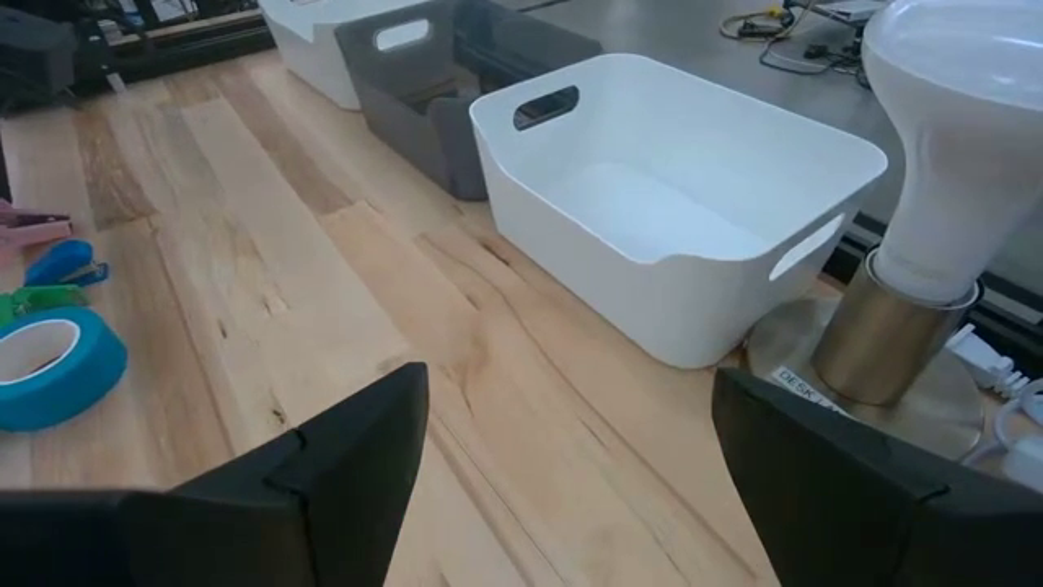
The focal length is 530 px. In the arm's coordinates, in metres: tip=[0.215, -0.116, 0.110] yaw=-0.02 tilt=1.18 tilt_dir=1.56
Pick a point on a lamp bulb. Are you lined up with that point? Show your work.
Lamp bulb: pixel (962, 147)
Where the gripper would land, going straight down: below the picture
Gap right in the picture ≈ 0.110 m
Gap up in the picture ≈ 0.066 m
Picture right, in the arm's axes = (cos(yaw), sin(yaw)) = (cos(-0.02), sin(-0.02)) = (1.000, -0.020)
Picture up, in the arm's axes = (-sin(yaw), cos(yaw)) = (0.020, 1.000)
Move = gap right × picture right + gap up × picture up = 0.110 × (1.000, -0.020) + 0.066 × (0.020, 1.000) = (0.111, 0.064) m
New position = tip + move = (0.215, -0.116) + (0.111, 0.064) = (0.326, -0.052) m
Length of the move = √(0.111² + 0.064²) = 0.128 m
Lined up (within 0.02 m)? 0.128 ≥ 0.02, so no
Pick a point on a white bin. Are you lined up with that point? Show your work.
White bin: pixel (685, 212)
Where the gripper would land, going straight down: below the picture
Gap right in the picture ≈ 0.096 m
Gap up in the picture ≈ 0.238 m
Picture right, in the arm's axes = (cos(yaw), sin(yaw)) = (cos(-0.02), sin(-0.02)) = (1.000, -0.020)
Picture up, in the arm's axes = (-sin(yaw), cos(yaw)) = (0.020, 1.000)
Move = gap right × picture right + gap up × picture up = 0.096 × (1.000, -0.020) + 0.238 × (0.020, 1.000) = (0.101, 0.236) m
New position = tip + move = (0.215, -0.116) + (0.101, 0.236) = (0.316, 0.120) m
Length of the move = √(0.101² + 0.236²) = 0.257 m
Lined up (within 0.02 m)? 0.257 ≥ 0.02, so no
